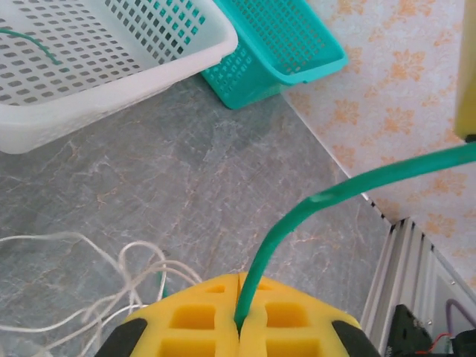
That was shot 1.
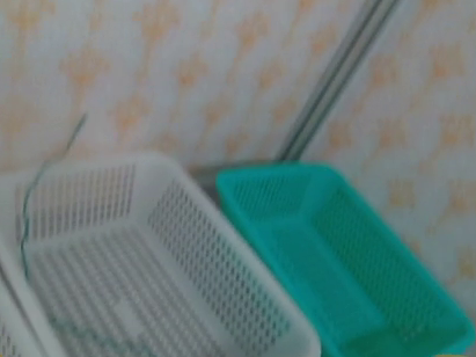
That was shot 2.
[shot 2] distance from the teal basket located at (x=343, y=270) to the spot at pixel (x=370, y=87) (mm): 296
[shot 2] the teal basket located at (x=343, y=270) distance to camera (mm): 757
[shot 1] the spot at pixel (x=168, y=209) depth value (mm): 290
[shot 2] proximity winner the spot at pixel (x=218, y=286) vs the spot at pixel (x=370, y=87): spot at pixel (x=218, y=286)
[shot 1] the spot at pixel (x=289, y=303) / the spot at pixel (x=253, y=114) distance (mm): 394
